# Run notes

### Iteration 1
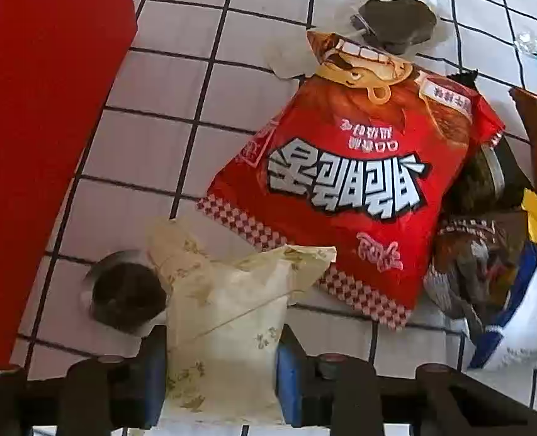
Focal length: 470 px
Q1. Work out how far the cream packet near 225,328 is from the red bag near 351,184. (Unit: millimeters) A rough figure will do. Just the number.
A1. 83


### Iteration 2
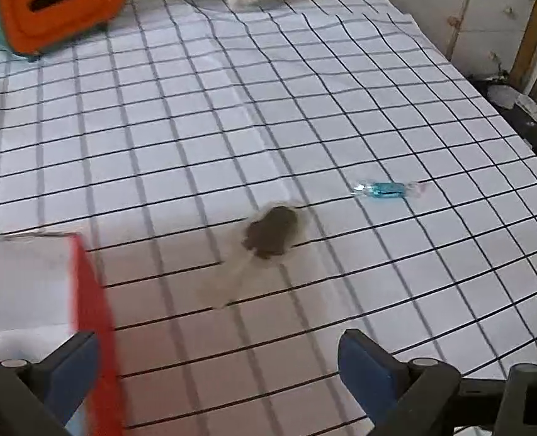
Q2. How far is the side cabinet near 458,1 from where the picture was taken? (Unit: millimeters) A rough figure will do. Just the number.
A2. 873

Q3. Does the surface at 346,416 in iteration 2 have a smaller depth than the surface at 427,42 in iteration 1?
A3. no

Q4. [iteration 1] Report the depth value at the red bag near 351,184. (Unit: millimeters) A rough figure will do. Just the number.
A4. 184

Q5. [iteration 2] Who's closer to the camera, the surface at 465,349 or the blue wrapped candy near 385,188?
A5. surface at 465,349

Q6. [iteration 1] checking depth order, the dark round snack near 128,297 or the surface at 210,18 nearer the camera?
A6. dark round snack near 128,297

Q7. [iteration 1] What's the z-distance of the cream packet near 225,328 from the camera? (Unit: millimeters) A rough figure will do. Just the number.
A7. 129

